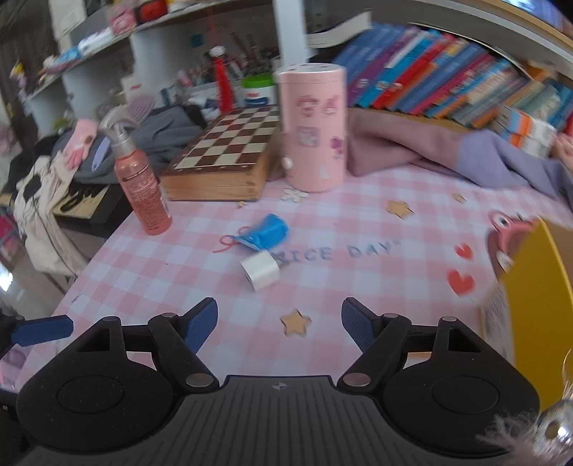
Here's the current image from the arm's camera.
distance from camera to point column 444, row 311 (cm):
21.0
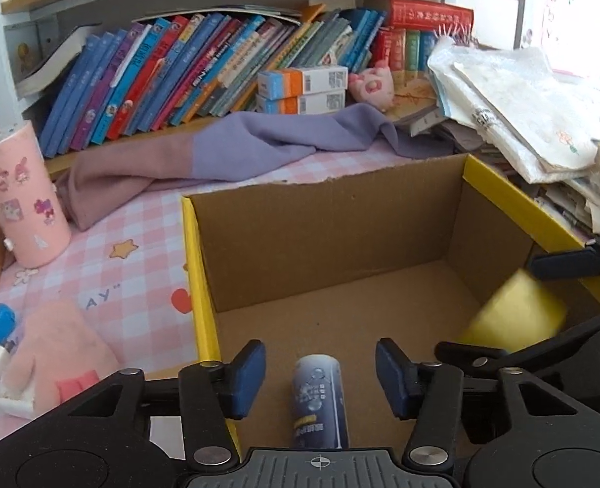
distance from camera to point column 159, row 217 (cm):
43.8
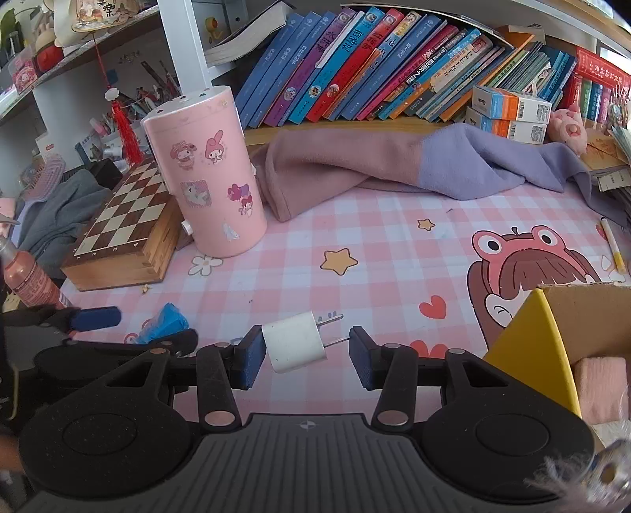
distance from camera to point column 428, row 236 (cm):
28.9
